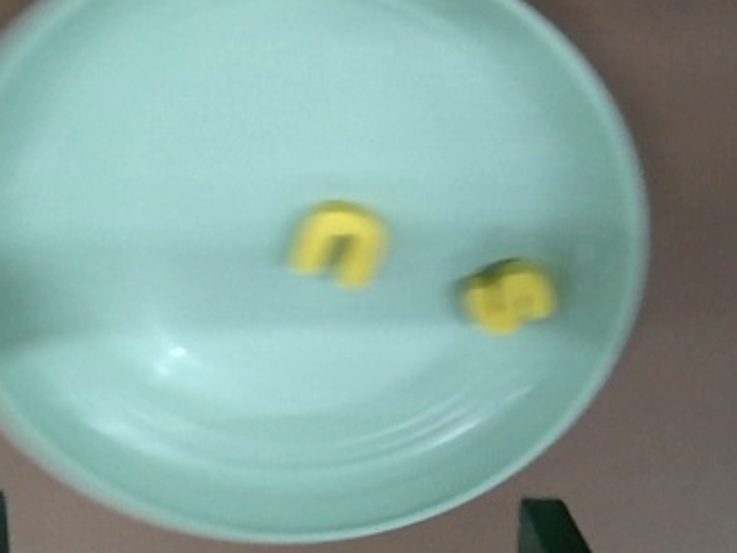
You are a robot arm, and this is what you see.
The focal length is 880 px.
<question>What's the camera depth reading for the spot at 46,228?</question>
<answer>~10.1 inches</answer>
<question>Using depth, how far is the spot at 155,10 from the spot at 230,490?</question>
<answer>~6.4 inches</answer>
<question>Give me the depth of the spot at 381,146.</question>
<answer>~10.0 inches</answer>
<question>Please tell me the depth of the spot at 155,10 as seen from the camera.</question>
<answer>~8.8 inches</answer>
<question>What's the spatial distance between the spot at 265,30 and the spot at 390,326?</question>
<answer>~4.1 inches</answer>
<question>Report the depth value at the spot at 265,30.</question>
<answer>~9.1 inches</answer>
